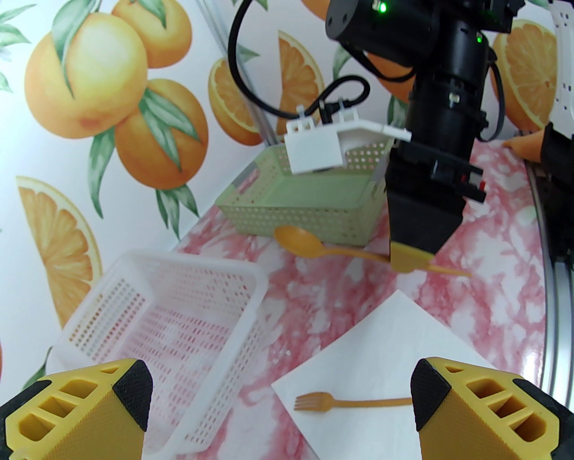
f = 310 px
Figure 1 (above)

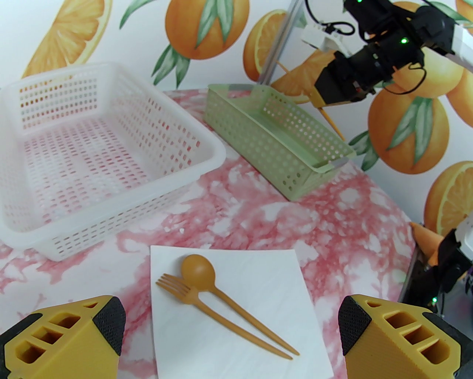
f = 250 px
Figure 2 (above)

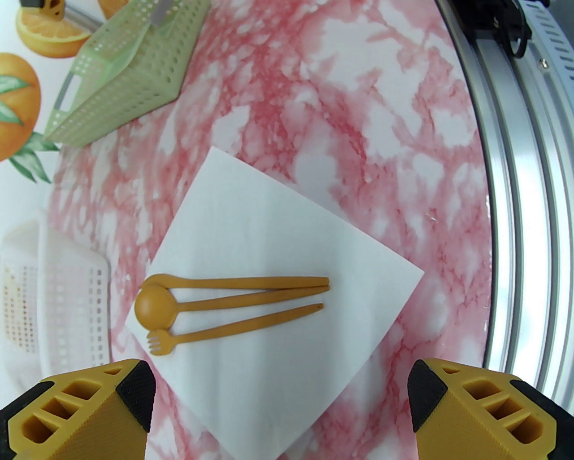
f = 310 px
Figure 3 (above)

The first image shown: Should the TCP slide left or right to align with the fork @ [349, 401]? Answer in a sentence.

Relative to my fingers, the fork @ [349, 401] is on my right.

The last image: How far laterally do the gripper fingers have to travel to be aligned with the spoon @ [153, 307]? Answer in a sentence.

Seen from the wrist camera, the spoon @ [153, 307] is offset from the fingertips by 9.6 cm left.

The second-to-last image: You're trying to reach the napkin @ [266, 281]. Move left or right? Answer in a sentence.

To center on the napkin @ [266, 281], the arm must translate right.

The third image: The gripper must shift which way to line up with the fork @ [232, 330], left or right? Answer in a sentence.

Relative to the end effector, the fork @ [232, 330] falls on the left.

